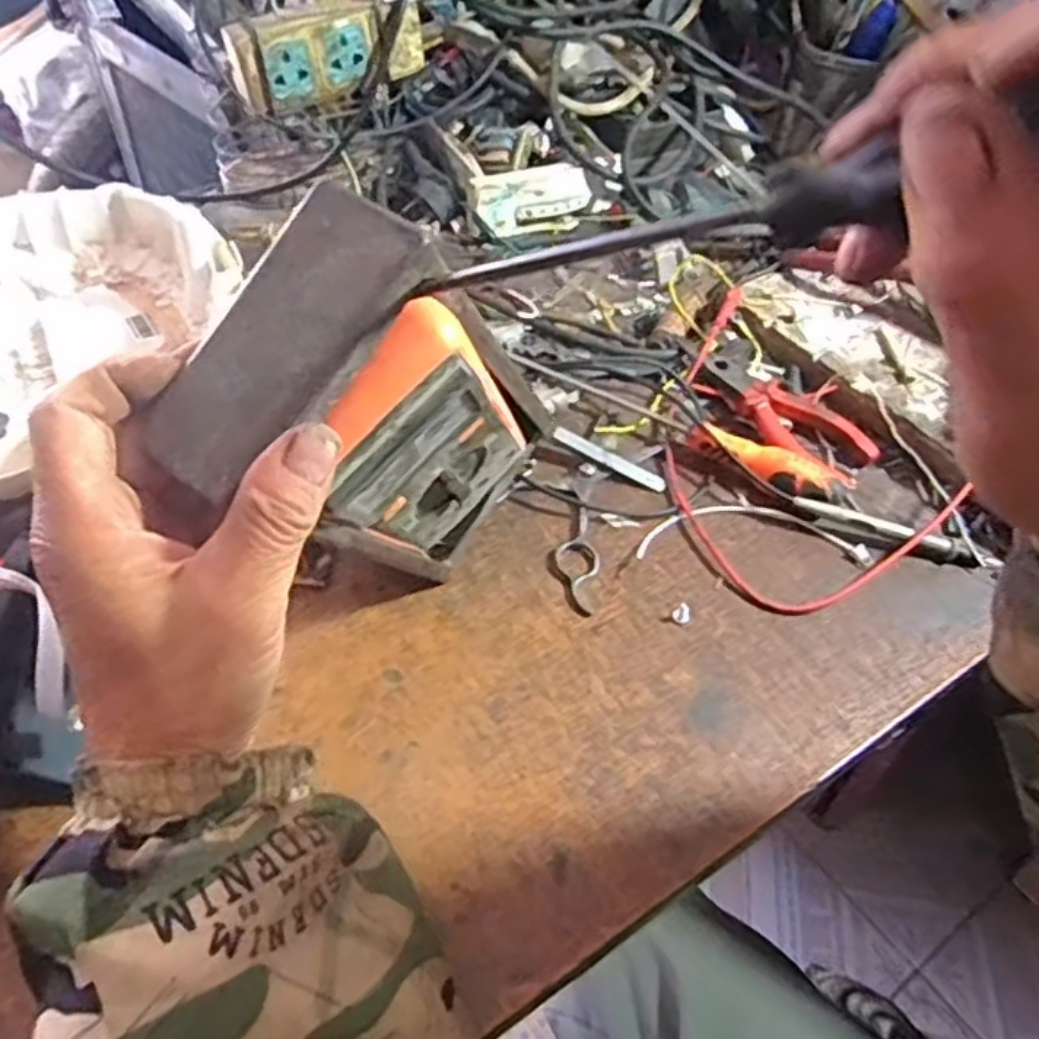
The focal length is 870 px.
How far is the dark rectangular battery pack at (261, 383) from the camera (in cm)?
27.9
